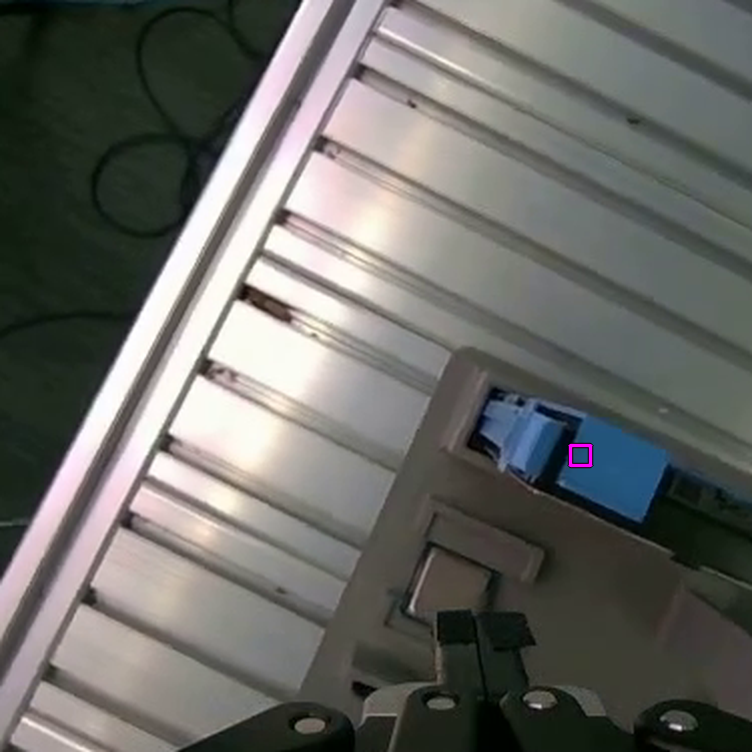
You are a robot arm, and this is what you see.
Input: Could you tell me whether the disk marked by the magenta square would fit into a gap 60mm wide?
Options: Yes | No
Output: Yes
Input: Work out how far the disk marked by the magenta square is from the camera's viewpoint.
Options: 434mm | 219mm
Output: 219mm
